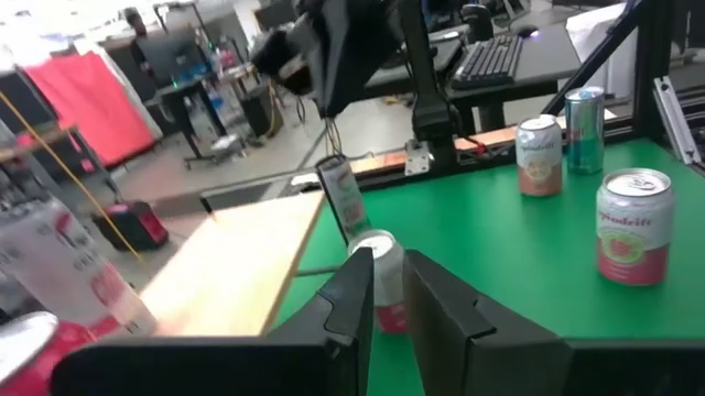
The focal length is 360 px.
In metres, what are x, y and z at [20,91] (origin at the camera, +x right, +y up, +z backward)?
(-3.598, 1.174, -3.793)

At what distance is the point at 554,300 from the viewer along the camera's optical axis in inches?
16.24

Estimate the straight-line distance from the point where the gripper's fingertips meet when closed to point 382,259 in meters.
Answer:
0.285

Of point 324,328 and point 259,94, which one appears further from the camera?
point 259,94

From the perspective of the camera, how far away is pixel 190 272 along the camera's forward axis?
0.436m

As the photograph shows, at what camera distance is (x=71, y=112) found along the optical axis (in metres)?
4.359

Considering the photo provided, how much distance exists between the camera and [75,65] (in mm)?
4476

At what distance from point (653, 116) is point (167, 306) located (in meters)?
0.793

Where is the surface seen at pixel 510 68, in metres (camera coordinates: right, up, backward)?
(0.417, 0.357, -0.956)

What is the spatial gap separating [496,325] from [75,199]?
4707 mm

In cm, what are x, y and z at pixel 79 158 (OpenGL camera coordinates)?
(-297.7, 45.6, -380.9)

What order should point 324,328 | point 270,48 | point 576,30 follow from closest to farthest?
point 324,328
point 270,48
point 576,30

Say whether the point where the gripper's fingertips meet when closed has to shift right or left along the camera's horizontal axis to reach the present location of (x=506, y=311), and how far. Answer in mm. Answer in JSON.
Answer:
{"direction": "right", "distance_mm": 18}

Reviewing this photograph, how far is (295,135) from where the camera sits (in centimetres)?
421.6

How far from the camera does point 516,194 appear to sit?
61.2 centimetres

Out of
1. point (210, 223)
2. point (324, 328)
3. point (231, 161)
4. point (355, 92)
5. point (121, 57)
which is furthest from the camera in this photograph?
point (121, 57)

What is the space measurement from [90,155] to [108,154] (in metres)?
0.996

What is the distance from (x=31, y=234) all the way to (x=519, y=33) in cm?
146.8

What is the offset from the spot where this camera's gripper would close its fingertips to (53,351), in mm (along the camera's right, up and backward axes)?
(-166, -58, -72)

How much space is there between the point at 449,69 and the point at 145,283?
2.394m

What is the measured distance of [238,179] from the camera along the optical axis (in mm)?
3573

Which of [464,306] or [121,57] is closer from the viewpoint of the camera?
[464,306]

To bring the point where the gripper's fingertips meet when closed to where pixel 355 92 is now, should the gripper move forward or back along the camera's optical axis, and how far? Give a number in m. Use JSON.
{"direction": "forward", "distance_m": 0.134}

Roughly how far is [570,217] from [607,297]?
15.8 cm

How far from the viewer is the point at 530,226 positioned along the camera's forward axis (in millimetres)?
533

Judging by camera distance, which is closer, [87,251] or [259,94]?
[87,251]

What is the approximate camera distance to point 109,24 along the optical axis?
4.588 meters
